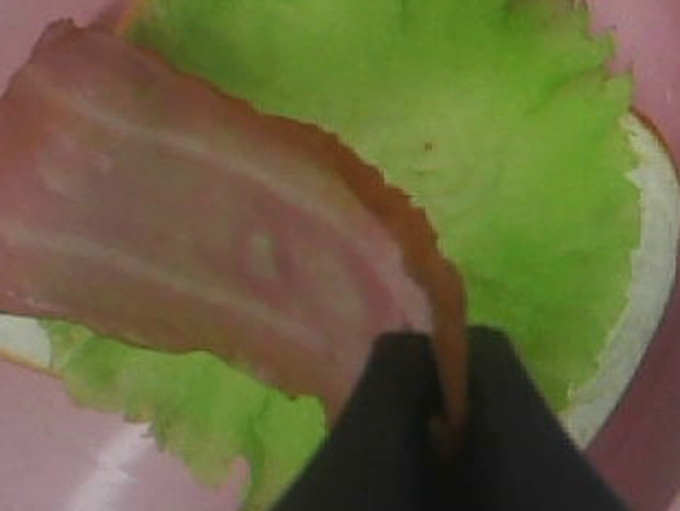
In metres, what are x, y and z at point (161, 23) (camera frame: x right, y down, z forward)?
(-0.031, -0.040, 0.189)

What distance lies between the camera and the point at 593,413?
0.777 ft

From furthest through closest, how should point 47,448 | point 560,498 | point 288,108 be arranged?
point 47,448, point 288,108, point 560,498

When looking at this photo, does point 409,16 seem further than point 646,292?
No

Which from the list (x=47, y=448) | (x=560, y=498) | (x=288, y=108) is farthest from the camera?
(x=47, y=448)

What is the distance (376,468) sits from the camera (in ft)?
0.296

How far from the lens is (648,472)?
242 mm

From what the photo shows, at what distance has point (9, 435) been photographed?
0.709 ft

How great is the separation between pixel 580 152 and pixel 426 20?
0.141 feet

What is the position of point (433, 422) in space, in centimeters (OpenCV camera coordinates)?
(0.9, 1.6, 10.7)

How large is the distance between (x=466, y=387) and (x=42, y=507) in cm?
13.8

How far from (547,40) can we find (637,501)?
0.102 metres

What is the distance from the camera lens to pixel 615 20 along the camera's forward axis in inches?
9.28

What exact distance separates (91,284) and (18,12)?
0.228ft

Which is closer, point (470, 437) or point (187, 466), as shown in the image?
point (470, 437)

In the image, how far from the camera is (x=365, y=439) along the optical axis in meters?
0.095

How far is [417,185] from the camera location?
210mm

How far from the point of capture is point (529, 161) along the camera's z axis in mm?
216

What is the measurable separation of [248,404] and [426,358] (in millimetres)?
101

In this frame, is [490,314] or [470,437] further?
[490,314]

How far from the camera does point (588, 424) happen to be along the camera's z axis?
237mm

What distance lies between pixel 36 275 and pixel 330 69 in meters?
0.069

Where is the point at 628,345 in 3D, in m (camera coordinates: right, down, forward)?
(0.062, 0.019, 0.235)
